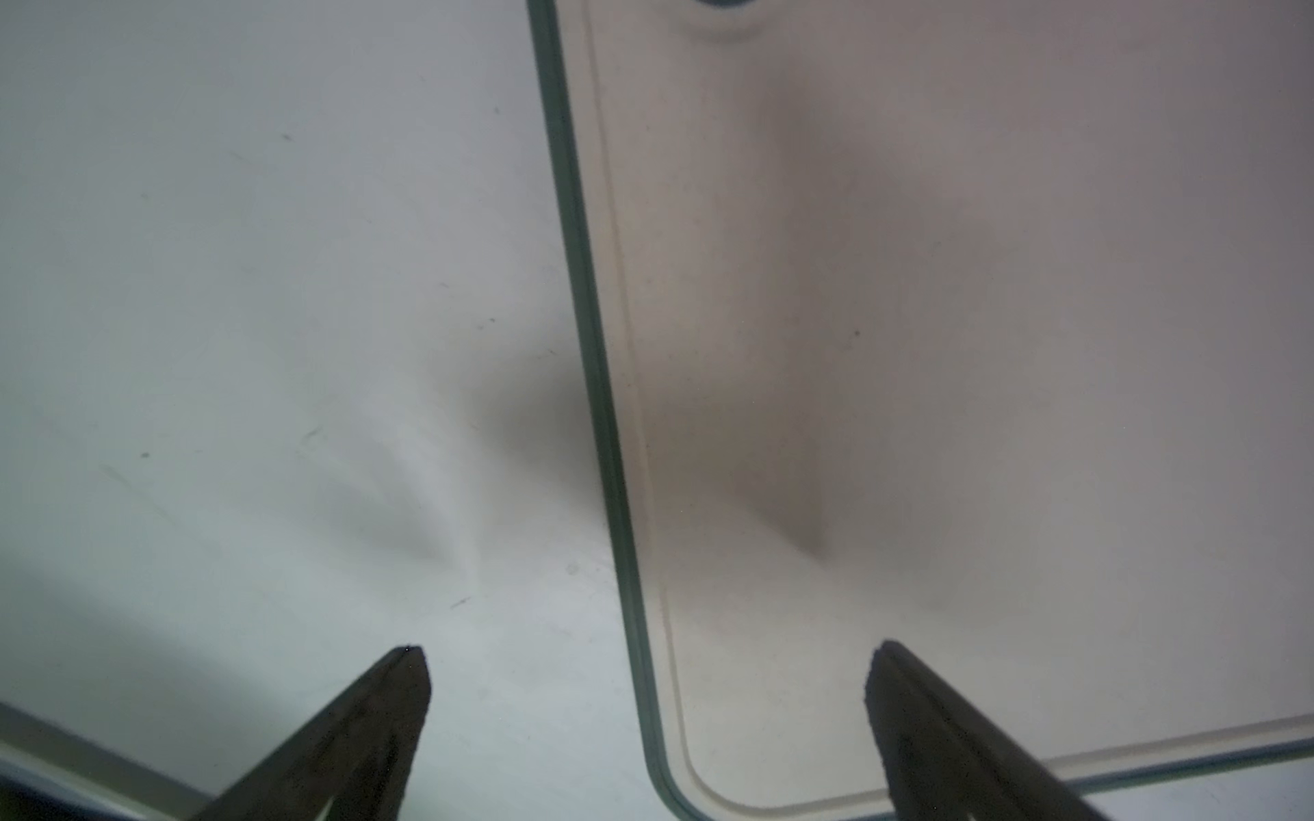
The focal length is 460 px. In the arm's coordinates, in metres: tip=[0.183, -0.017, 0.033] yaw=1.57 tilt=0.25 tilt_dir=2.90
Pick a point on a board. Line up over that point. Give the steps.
Board: at (925, 356)
Going straight down, the gripper lands at: (646, 579)
Offset right in the picture ≈ 0.068 m
Offset up in the picture ≈ 0.056 m
Picture right, in the arm's axes = (cos(yaw), sin(yaw)) = (cos(1.57), sin(1.57)) = (0.001, 1.000)
Picture up, in the arm's axes = (-sin(yaw), cos(yaw)) = (-1.000, 0.001)
Move = offset right · picture right + offset up · picture up = 0.068 · (0.001, 1.000) + 0.056 · (-1.000, 0.001) = (-0.056, 0.068) m
Goal = tip + move = (0.183, -0.017) + (-0.056, 0.068) = (0.127, 0.051) m
Length of the move = √((-0.056)² + 0.068²) = 0.088 m
Lined up before the move (within 0.02 m)? 0.088 ≥ 0.02, so no
